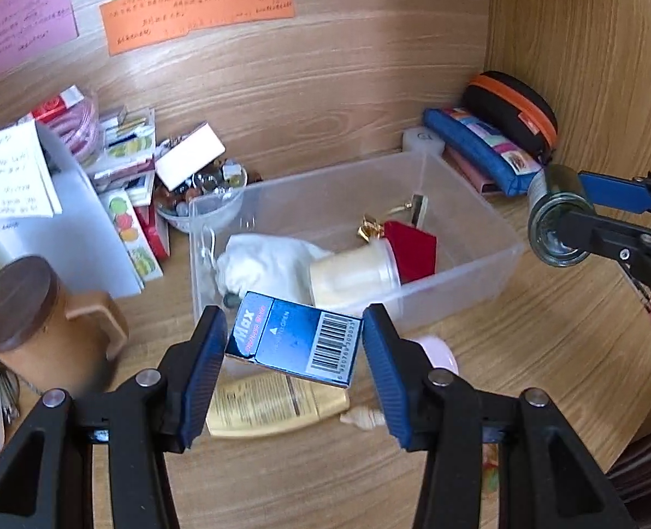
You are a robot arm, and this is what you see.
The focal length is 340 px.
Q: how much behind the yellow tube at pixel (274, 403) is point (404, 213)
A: by 15.9cm
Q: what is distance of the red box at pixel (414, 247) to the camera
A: Maybe 32.8cm.
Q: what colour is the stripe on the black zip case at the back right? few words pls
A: orange
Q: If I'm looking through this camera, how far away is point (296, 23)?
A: That's 30.5cm.
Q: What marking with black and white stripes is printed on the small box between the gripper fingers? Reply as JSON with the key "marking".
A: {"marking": "barcode"}
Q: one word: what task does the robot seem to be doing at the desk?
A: Sorting
